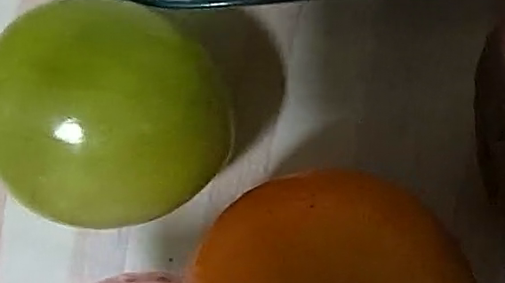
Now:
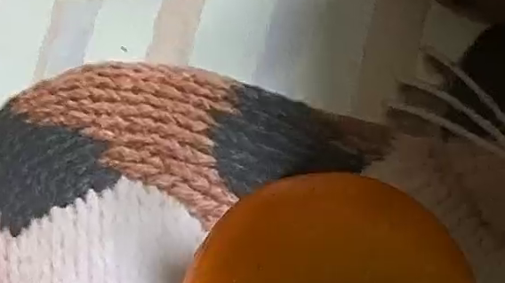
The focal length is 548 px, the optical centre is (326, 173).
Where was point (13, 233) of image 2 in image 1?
out of view
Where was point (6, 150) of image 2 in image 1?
out of view
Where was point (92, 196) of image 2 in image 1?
out of view
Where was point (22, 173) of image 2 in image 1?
out of view
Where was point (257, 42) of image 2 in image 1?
hidden
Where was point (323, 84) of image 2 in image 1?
out of view
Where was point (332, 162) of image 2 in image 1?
out of view
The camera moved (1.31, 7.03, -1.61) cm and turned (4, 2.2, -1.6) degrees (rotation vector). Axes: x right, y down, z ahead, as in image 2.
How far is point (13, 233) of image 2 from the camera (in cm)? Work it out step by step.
In image 1: out of view, so can't triangulate
Estimated depth: about 15.3 cm
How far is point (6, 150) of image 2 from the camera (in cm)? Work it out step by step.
In image 1: out of view, so can't triangulate
Estimated depth: about 15.5 cm
